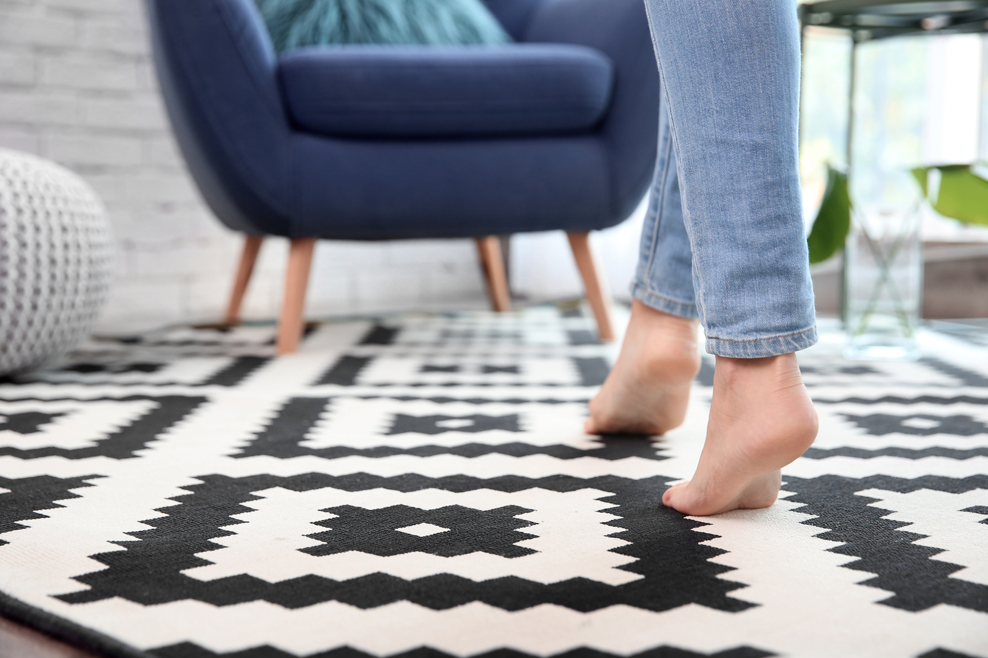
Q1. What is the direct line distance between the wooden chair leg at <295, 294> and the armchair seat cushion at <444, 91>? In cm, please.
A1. Just about 40.4cm.

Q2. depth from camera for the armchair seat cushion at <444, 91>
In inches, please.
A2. Estimated at 85.8in.

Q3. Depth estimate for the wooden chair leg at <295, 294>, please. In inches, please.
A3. Close to 88.6in.

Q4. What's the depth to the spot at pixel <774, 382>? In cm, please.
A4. That's 117.1cm.

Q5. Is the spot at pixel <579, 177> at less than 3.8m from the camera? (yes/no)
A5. yes

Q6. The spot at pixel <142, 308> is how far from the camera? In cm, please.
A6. That's 279.2cm.

